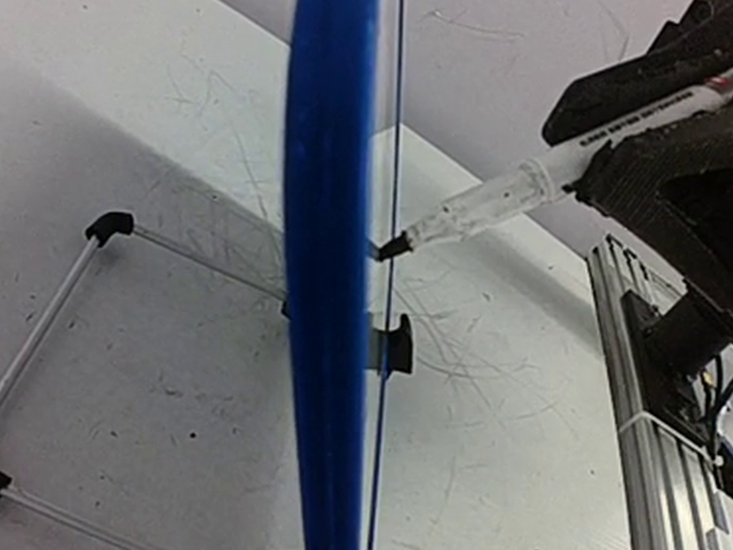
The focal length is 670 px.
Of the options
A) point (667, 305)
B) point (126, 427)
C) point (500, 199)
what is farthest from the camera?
point (667, 305)

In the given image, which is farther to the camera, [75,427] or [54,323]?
[54,323]

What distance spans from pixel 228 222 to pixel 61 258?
0.116 metres

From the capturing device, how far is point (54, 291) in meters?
0.267

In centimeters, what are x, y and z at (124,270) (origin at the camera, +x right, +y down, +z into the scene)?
(-11.4, -0.2, 30.3)

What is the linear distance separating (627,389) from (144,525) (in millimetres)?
416

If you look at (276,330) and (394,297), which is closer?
(276,330)

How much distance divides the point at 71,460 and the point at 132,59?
34.1cm

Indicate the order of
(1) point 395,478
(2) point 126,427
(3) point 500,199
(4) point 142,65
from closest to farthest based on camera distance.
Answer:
(3) point 500,199
(2) point 126,427
(1) point 395,478
(4) point 142,65

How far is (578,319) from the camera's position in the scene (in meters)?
0.584

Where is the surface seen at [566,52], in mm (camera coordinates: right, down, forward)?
(207, -228, 641)

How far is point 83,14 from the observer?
47.1 cm

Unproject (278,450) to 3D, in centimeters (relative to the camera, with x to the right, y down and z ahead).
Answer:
(-3.8, 7.6, 27.9)

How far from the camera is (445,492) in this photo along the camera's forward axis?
31.9 cm

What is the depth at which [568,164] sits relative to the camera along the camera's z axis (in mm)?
126

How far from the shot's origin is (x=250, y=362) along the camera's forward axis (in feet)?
1.014

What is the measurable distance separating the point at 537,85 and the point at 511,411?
15.51 inches

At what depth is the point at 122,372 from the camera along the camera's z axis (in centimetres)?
26.0

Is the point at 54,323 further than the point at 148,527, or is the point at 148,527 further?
the point at 54,323

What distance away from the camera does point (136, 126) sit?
39.7cm

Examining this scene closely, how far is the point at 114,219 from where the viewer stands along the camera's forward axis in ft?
1.014

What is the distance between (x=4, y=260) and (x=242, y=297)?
12.3cm

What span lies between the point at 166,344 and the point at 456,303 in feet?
0.784
